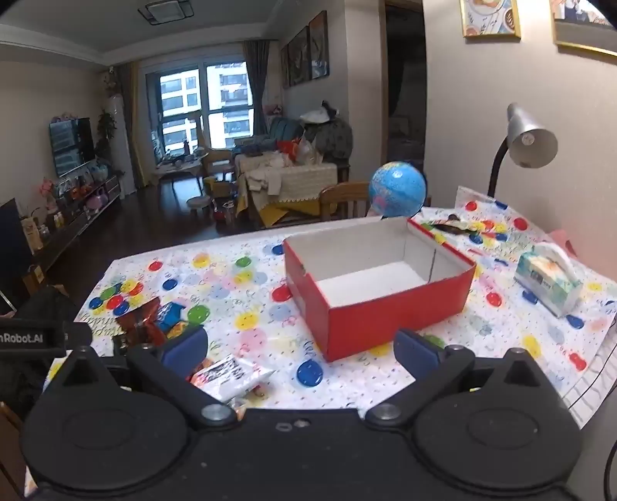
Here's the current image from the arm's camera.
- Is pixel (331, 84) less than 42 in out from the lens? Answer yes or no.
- no
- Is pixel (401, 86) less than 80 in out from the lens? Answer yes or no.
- no
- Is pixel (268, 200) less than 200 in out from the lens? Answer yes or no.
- yes
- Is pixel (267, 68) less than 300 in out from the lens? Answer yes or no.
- yes
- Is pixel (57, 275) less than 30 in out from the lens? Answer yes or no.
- no
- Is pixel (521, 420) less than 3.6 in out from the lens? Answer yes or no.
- yes
